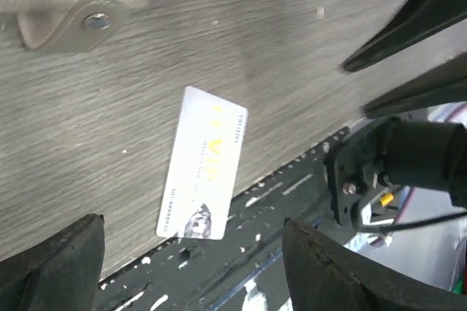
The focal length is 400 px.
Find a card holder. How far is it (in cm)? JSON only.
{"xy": [74, 11], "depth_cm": 13.5}
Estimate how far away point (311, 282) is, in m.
0.111
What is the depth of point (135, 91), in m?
0.197
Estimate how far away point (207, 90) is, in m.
0.229
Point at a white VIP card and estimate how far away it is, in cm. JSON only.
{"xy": [213, 119], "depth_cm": 23.5}
